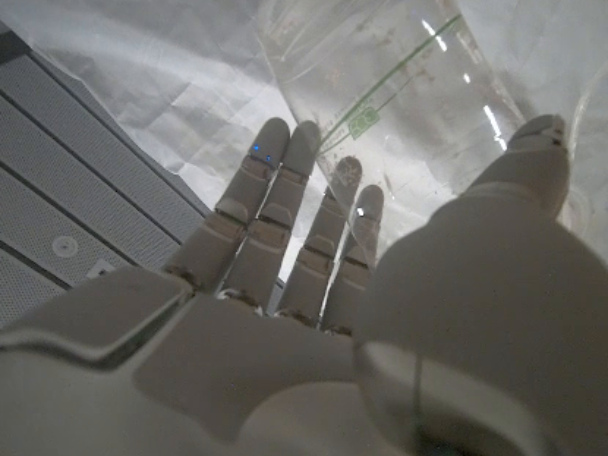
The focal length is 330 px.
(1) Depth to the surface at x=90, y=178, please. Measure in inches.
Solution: 49.2 in
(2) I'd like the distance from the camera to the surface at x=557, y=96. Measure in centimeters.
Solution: 44.4 cm
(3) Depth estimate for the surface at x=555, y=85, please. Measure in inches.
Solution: 17.3 in
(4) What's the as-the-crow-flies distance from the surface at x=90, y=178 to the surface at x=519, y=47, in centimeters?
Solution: 136.1 cm
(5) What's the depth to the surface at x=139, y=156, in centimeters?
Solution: 139.3 cm
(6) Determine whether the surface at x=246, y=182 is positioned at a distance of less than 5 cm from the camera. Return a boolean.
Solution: false
